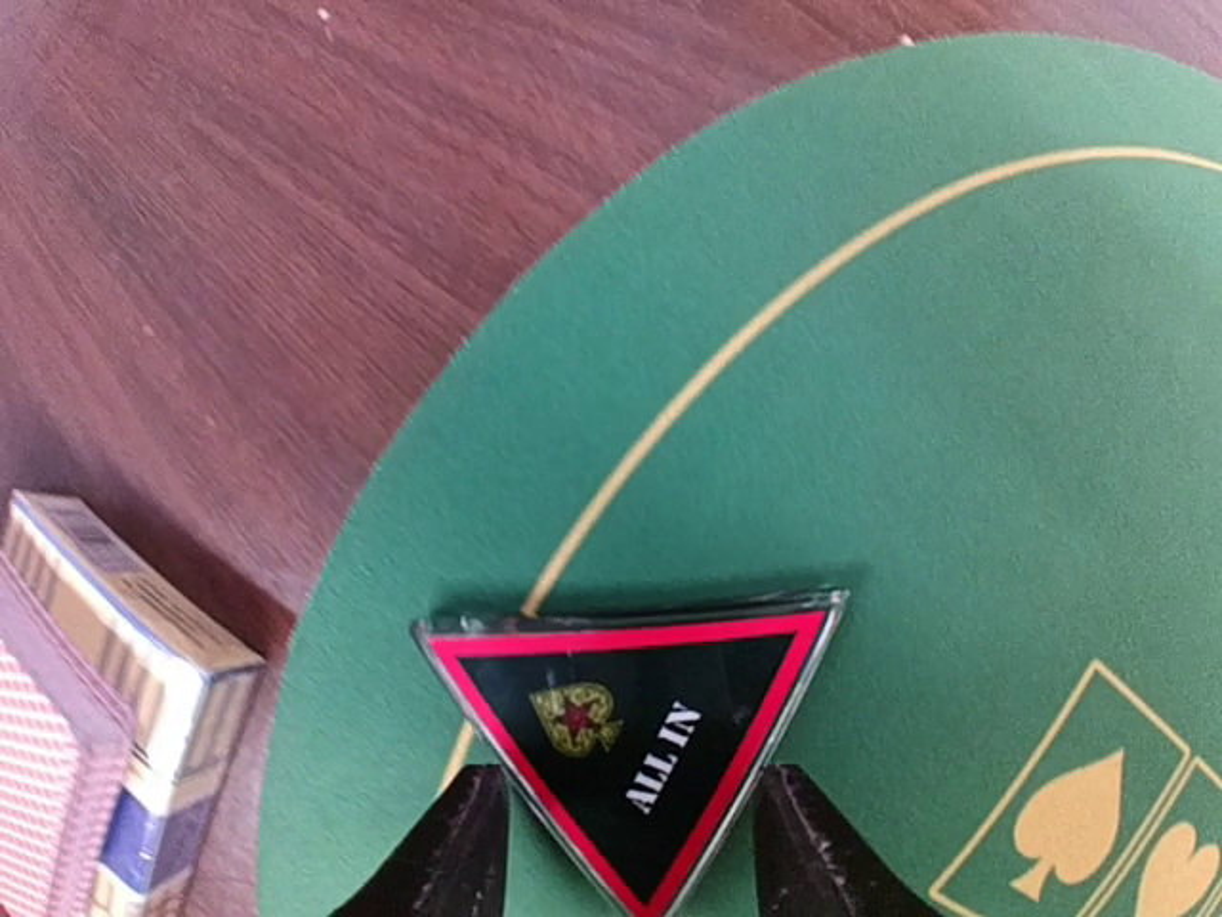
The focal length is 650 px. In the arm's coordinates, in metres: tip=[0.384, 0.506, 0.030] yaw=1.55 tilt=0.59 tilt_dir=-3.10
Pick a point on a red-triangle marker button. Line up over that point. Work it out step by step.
Red-triangle marker button: at (634, 726)
Spot straight below the gripper: (630, 801)
Gap right in the image ~ 0.001 m
Gap up in the image ~ 0.014 m
Image right, in the arm's axes = (cos(yaw), sin(yaw)) = (cos(1.55), sin(1.55)) = (0.021, 1.000)
Image up, in the arm's axes = (-sin(yaw), cos(yaw)) = (-1.000, 0.021)
Move = gap right * image right + gap up * image up = 0.001 * (0.021, 1.000) + 0.014 * (-1.000, 0.021) = (-0.014, 0.001) m
Goal = tip + move = (0.384, 0.506) + (-0.014, 0.001) = (0.370, 0.507) m
Distance to move = sqrt((-0.014)**2 + 0.001**2) = 0.014 m
Lined up before the move (within 0.02 m)? 0.014 < 0.02, so yes
